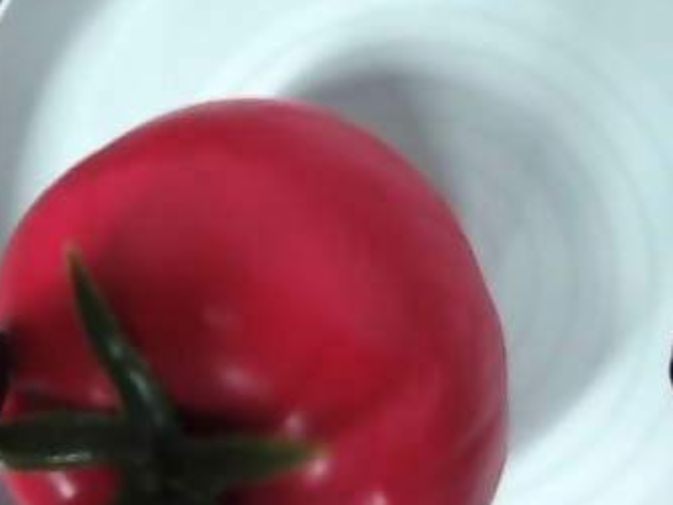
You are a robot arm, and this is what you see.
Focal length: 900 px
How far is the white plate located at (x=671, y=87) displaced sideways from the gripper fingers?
It's 2.3 inches right.
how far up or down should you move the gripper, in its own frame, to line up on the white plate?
Approximately 0.9 inches up.
